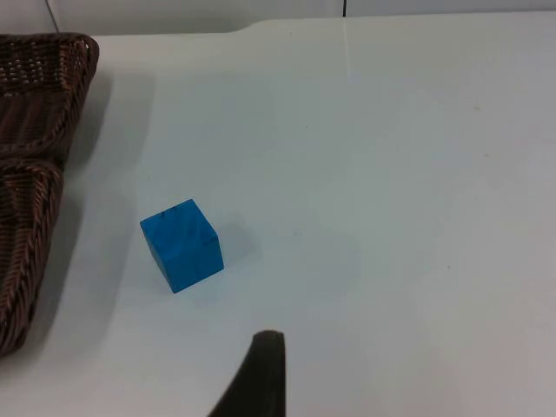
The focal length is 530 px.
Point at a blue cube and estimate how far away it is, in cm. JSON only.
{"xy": [183, 246], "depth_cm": 42.3}
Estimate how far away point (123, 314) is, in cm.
44.2
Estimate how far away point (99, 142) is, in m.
0.579
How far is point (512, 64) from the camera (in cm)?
64.0
